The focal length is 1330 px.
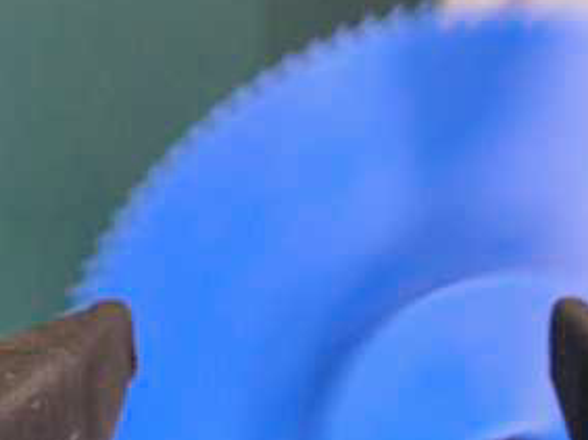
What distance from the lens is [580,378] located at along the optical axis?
0.14 meters

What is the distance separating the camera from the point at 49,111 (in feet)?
1.00

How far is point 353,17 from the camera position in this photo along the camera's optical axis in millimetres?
293

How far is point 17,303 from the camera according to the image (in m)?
0.30

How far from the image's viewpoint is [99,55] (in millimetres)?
305

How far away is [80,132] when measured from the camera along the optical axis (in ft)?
0.99

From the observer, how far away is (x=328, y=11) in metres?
0.29

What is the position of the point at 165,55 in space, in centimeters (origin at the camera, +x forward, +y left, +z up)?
(30.2, 2.9, 3.7)

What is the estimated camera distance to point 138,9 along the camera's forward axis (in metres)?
0.30

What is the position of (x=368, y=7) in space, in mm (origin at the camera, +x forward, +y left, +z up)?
(293, -16, 47)

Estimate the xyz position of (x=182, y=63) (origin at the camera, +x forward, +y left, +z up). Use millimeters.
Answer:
(301, 25, 35)

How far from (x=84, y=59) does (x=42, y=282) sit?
51 millimetres

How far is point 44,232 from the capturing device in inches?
11.88
